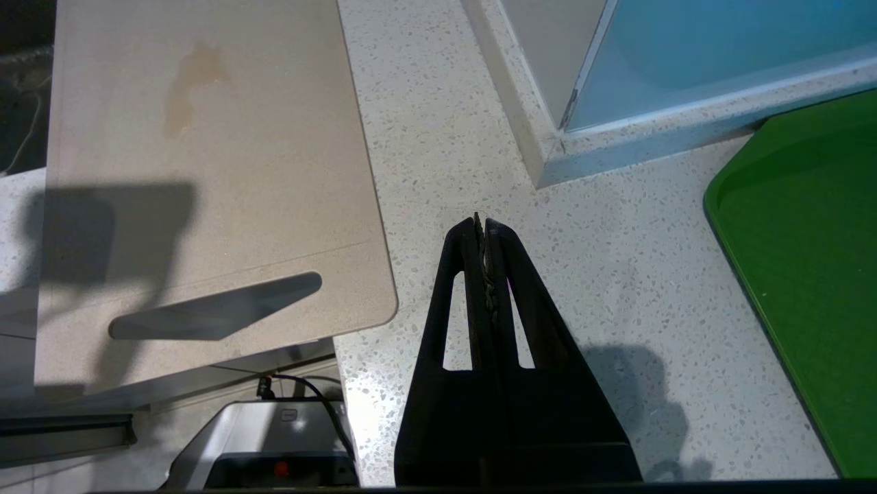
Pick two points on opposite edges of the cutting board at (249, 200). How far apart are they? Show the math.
Real span ≈ 27.0 cm
Edges: (46, 200), (377, 200)
Span in the image = 377 - 46 = 331 px
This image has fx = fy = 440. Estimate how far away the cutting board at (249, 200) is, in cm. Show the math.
Depth = focal length * real span / span in the image = 440 * 27.0 / 331 = 35.9 cm
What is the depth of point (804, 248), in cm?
31.0
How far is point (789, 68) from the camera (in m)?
0.29
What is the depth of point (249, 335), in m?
0.30
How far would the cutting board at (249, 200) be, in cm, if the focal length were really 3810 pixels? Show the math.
Depth = focal length * real span / span in the image = 3810 * 27.0 / 331 = 310.8 cm
